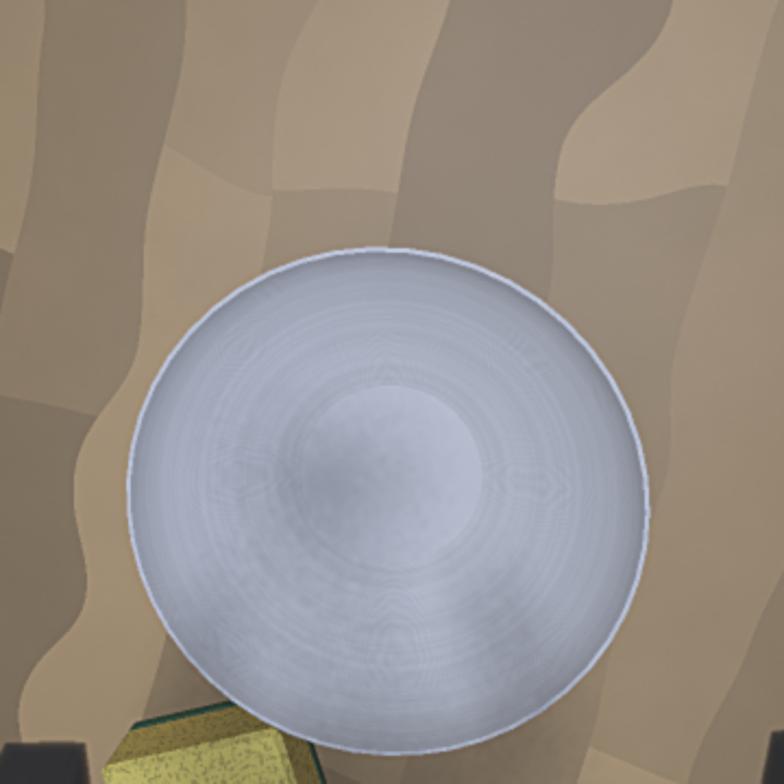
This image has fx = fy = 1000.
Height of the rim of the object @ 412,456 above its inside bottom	4.6 centimeters
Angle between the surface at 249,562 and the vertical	52 degrees
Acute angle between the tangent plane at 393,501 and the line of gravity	90 degrees
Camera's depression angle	80 degrees
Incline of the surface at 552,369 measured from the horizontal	47 degrees
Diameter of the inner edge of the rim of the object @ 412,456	15.4 centimeters
